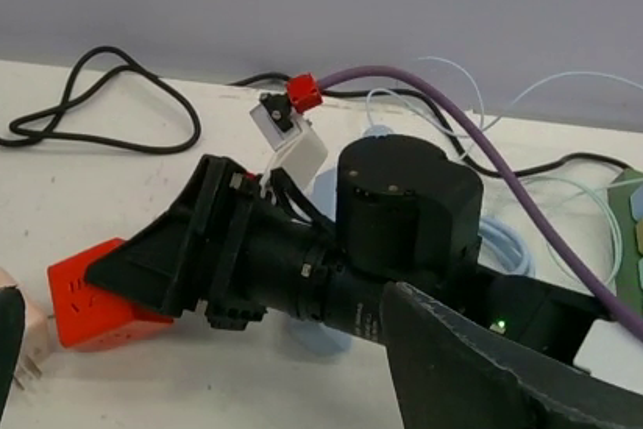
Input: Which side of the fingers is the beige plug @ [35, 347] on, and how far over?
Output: Left: 0.130 m
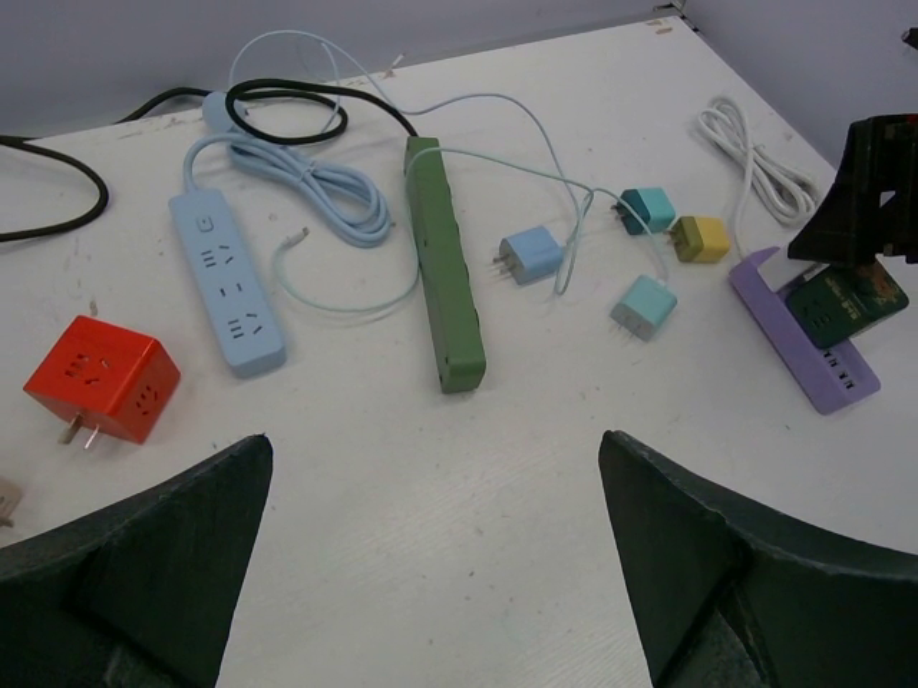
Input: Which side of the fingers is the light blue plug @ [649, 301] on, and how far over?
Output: Right: 0.168 m
